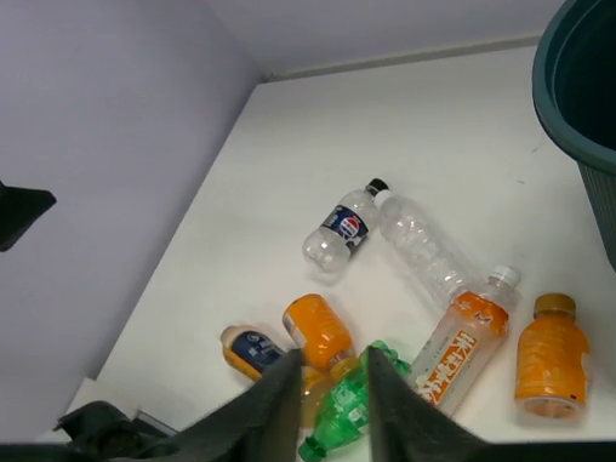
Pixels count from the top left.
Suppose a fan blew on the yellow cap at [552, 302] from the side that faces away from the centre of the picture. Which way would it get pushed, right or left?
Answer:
left
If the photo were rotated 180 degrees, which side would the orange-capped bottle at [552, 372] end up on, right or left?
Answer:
left
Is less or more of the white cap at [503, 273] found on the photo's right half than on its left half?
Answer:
more
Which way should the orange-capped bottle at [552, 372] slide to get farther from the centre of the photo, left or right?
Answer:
right
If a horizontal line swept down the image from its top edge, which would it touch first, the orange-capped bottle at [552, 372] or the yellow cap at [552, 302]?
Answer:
the yellow cap
